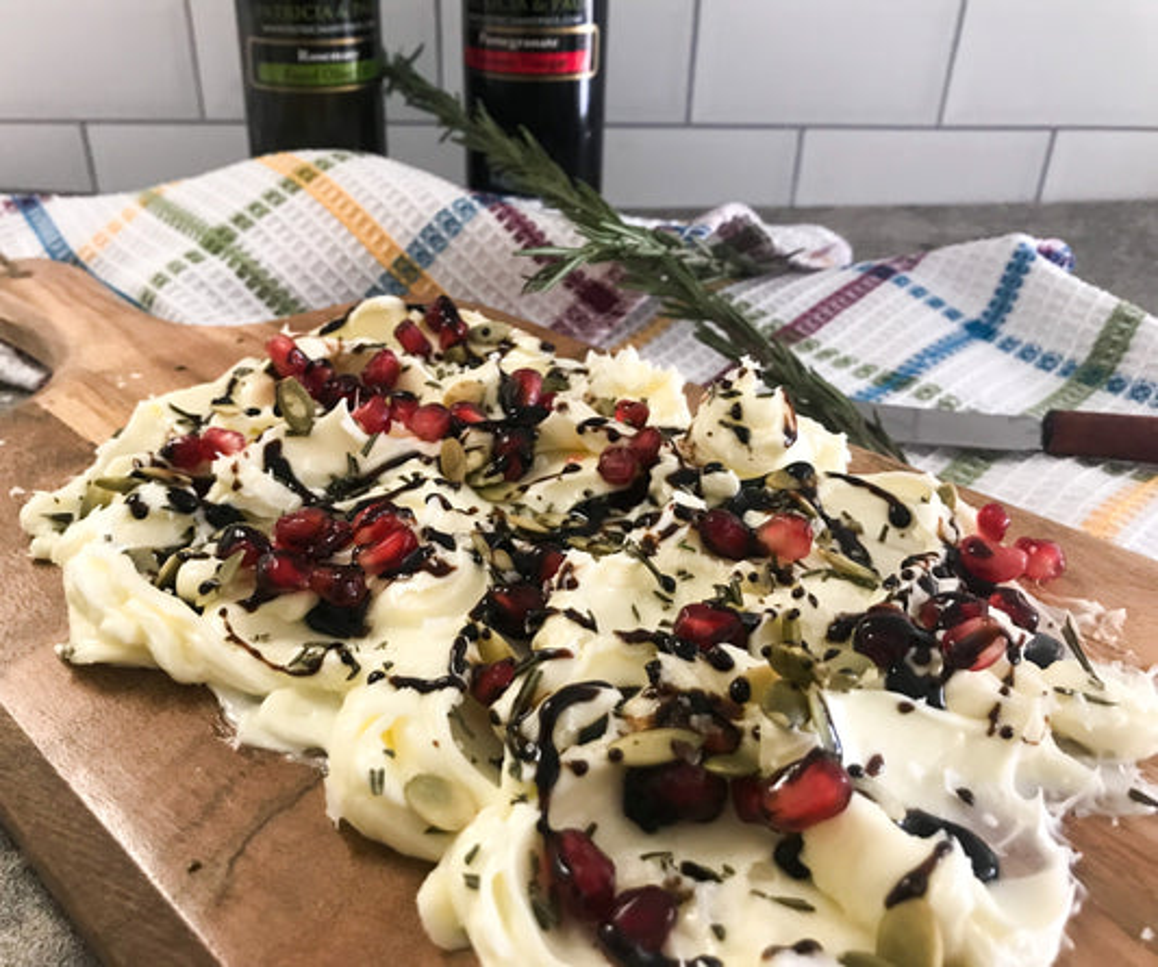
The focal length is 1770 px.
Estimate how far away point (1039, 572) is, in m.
0.230
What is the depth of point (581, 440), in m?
0.239
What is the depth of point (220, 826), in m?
0.198
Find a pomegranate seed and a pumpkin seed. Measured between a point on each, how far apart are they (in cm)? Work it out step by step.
Pomegranate seed: pixel (672, 794), depth ~ 19.0 cm
Pumpkin seed: pixel (652, 746), depth ~ 19.1 cm
Gap across the image ~ 0.6 cm
Depth gap = 19.1 - 19.0 = 0.1 cm
Distance = sqrt(gap across the image**2 + depth gap**2) = sqrt(0.6**2 + 0.1**2) = 0.6 cm
